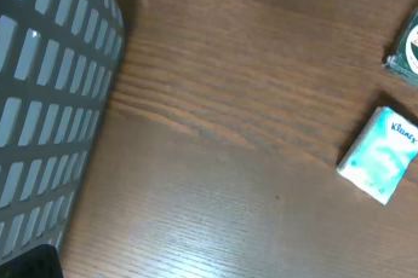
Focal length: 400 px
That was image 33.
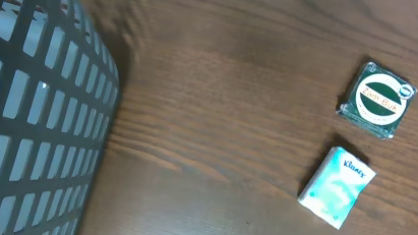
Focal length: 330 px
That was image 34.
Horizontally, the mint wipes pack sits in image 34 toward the right.
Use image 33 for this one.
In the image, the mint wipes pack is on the right.
